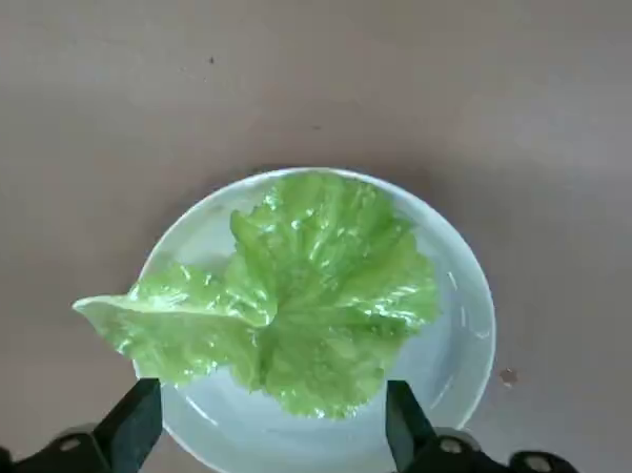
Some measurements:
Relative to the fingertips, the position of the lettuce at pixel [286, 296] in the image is higher.
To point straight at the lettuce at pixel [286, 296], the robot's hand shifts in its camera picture up.
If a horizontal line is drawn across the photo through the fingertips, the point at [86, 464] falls below it.
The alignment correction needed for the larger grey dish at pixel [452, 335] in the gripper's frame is 8.8 cm to the right and 0.2 cm up.
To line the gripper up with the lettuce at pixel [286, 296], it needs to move 0.2 cm to the right.
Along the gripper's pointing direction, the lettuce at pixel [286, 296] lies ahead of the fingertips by 5.0 cm.
